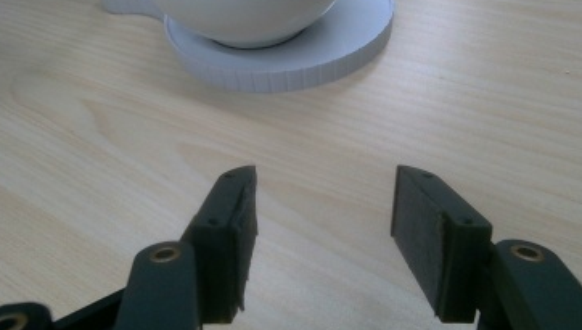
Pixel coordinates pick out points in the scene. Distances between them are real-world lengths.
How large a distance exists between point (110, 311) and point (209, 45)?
0.202 m

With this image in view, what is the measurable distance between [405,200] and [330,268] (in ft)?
0.224

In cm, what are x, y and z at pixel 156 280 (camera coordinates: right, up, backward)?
(-2.4, -2.0, -6.1)

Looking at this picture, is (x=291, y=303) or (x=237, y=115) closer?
(x=291, y=303)

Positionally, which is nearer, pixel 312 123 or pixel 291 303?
pixel 291 303

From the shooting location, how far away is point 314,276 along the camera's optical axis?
0.149 meters

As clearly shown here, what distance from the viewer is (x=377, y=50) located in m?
0.234

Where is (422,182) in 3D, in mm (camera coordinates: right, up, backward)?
(33, -4, -88)

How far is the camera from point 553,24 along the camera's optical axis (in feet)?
0.783

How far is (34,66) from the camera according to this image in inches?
10.37

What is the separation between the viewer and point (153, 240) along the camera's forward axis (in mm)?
166

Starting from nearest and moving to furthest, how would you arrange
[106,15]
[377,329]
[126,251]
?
1. [377,329]
2. [126,251]
3. [106,15]

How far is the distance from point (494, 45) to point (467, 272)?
214 millimetres

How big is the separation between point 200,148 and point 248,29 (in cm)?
7.2

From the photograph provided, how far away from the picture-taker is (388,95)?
0.694 feet

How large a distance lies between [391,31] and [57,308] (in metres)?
0.255

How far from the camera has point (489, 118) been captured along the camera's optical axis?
19.4 cm

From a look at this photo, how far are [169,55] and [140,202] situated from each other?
0.126 m

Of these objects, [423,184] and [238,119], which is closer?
[423,184]

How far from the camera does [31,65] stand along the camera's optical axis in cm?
26.5

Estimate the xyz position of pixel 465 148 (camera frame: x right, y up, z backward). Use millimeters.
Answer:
(92, 8, -183)

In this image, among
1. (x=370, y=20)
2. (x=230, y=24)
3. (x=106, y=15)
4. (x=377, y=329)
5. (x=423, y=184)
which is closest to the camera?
(x=423, y=184)

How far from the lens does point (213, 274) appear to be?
0.242 feet
